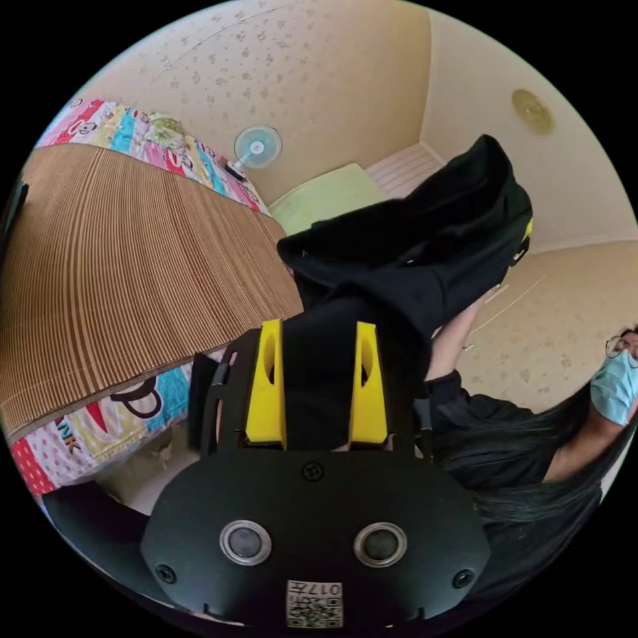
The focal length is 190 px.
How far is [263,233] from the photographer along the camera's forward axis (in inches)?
37.10

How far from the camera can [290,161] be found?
1467 mm

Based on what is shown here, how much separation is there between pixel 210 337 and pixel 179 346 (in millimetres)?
82

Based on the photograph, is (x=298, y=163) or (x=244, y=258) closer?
(x=244, y=258)

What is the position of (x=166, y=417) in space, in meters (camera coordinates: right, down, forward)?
(-0.264, 0.154, 0.228)

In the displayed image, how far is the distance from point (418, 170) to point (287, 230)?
83.25 inches

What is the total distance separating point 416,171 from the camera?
193.9 cm

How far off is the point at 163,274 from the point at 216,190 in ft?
2.369

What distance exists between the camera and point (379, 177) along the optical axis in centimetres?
207.9

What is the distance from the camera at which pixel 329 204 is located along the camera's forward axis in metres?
1.904

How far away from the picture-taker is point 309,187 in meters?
1.888

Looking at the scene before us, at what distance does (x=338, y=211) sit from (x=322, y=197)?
0.268 meters

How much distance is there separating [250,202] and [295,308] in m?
0.842

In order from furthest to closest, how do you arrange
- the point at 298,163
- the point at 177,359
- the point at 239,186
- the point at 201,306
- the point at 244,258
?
1. the point at 298,163
2. the point at 239,186
3. the point at 244,258
4. the point at 201,306
5. the point at 177,359

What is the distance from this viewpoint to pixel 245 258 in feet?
2.213

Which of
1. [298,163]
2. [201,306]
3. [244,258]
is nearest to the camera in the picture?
[201,306]

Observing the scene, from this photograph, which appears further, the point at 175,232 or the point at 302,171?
the point at 302,171

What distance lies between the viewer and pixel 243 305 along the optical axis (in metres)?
0.533

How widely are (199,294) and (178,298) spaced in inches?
2.46

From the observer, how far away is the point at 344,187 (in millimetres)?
1860

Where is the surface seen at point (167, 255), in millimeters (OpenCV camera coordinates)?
(-390, -176, 353)

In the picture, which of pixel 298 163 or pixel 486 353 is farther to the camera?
pixel 298 163

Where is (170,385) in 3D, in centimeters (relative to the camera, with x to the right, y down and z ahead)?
(-26.4, 10.3, 25.1)
